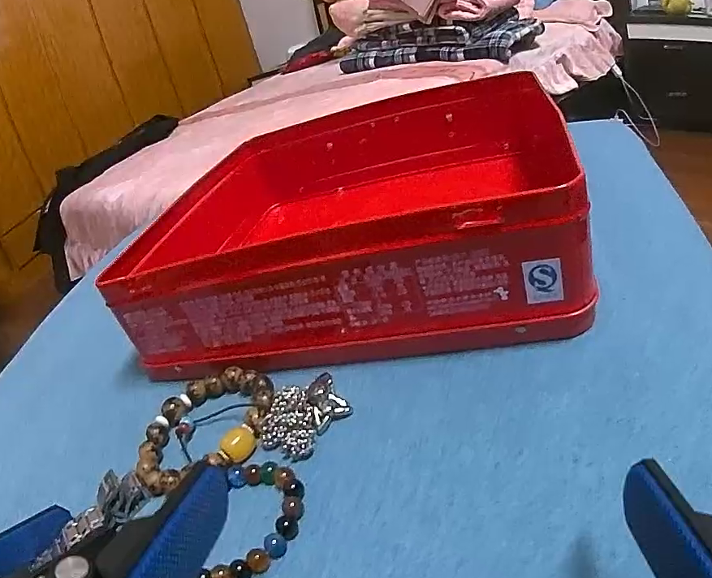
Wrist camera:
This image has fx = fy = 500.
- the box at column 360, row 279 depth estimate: 20 cm
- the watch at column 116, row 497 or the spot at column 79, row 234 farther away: The spot at column 79, row 234
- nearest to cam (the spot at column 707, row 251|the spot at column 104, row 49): The spot at column 707, row 251
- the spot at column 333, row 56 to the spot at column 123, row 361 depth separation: 201 cm
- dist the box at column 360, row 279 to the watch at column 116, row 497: 15 cm
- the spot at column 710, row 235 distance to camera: 103 cm
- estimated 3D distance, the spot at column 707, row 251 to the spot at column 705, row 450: 13 cm
